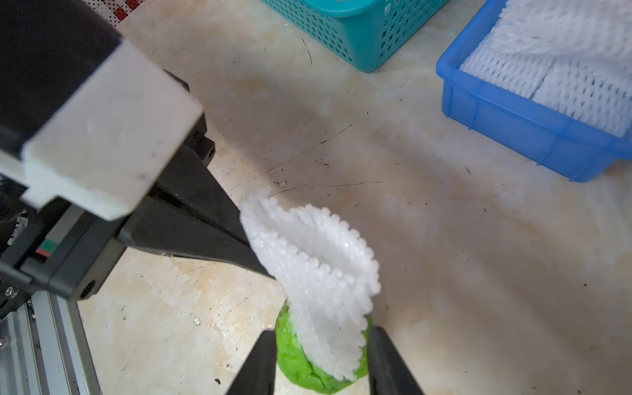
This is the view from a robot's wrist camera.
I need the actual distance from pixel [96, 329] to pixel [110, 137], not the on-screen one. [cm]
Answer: 33.1
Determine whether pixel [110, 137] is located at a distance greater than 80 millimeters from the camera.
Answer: no
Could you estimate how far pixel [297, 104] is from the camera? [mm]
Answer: 324
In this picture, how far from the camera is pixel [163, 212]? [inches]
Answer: 4.8
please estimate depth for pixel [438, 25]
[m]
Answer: 0.304
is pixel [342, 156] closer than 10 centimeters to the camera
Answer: no
